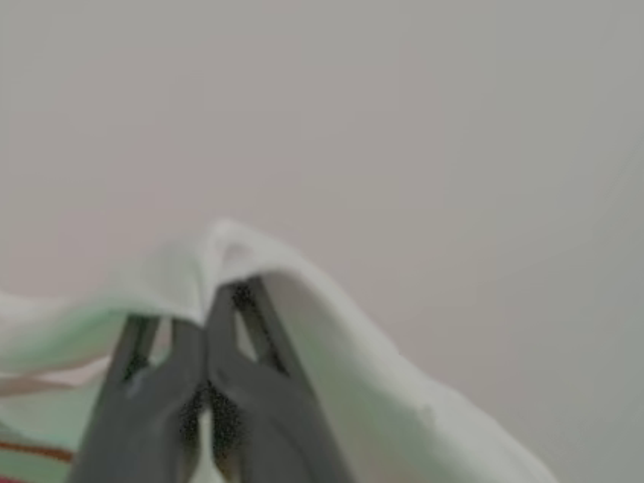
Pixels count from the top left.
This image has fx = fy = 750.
Between pixel x=43, y=32 and pixel x=134, y=232, the one that lies farther from the camera is pixel x=134, y=232.
Between pixel x=44, y=75 and pixel x=350, y=137, the one that lies farther from the camera is pixel x=350, y=137.
Looking through the camera, pixel x=114, y=2 is about 24 cm away.
